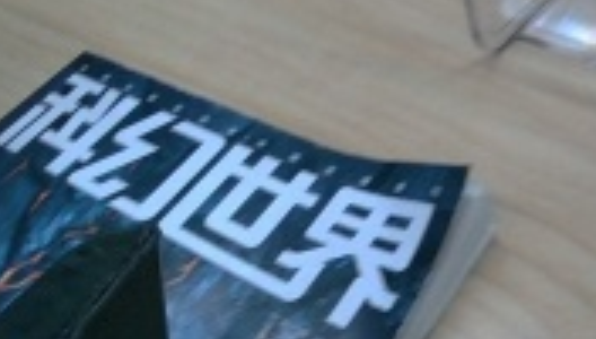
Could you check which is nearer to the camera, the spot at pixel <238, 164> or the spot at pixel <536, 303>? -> Closer: the spot at pixel <536, 303>
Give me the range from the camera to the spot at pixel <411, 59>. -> The spot at pixel <411, 59> sits about 26.9 cm away.
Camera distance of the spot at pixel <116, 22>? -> Close to 32.8 cm.
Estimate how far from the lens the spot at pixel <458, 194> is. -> It's 18.9 cm away.
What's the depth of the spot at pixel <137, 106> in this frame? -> I'd say 27.1 cm.
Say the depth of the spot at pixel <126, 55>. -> It's roughly 30.9 cm from the lens.
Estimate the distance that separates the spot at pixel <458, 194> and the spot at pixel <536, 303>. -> That's roughly 3.6 cm.
